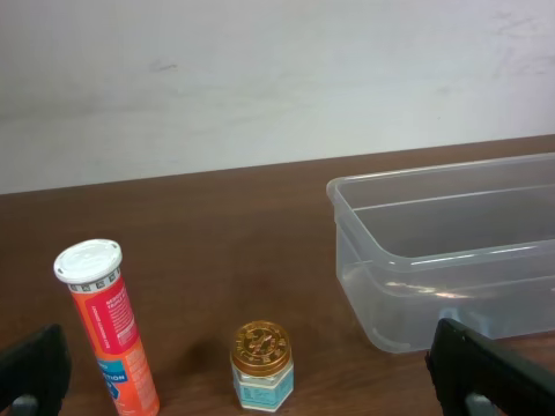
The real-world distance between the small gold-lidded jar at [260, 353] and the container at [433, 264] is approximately 12.7 cm.
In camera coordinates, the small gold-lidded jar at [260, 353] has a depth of 24.0 cm.
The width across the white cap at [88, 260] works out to 3.4 cm.
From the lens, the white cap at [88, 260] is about 19.7 cm away.
